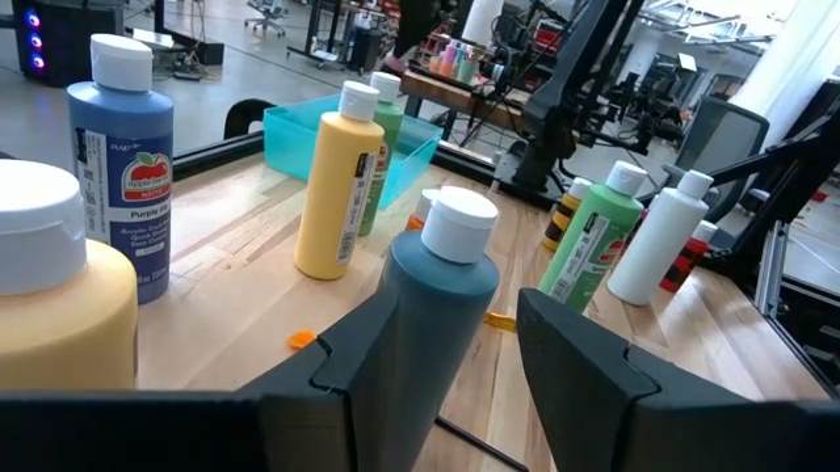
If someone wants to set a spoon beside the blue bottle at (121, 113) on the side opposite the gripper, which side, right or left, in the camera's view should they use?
left
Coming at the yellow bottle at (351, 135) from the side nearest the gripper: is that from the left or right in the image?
right
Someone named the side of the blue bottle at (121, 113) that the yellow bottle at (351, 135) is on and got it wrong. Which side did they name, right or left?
left
